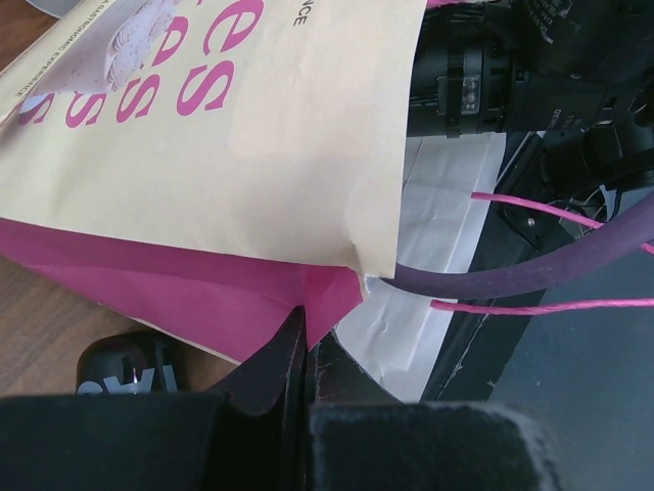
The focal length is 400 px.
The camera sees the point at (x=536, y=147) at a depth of 46.5 centimetres.
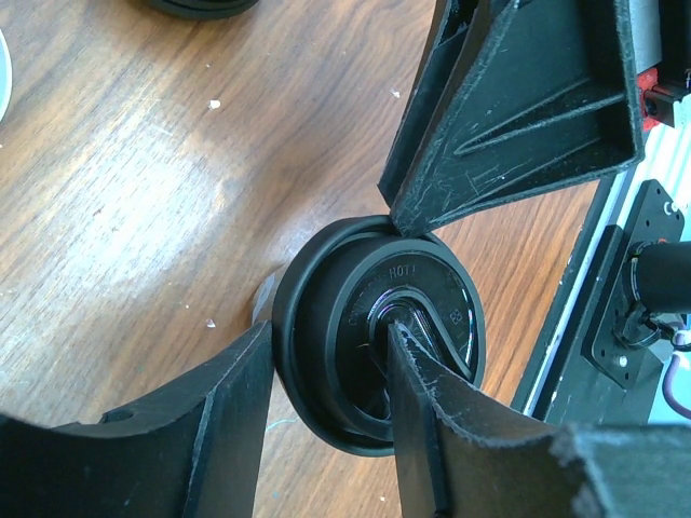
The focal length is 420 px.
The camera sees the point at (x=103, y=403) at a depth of 19.5 centimetres.
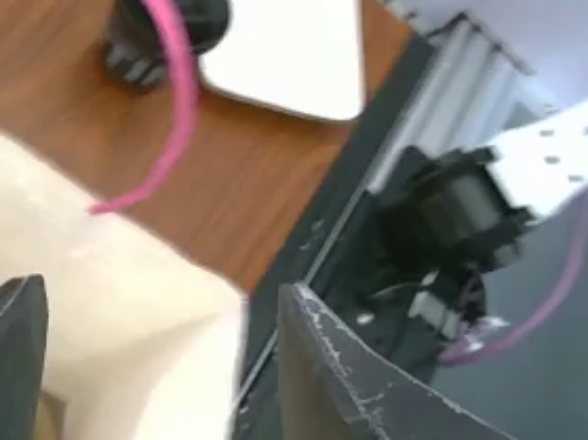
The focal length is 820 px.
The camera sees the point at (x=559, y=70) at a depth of 87.4 centimetres.
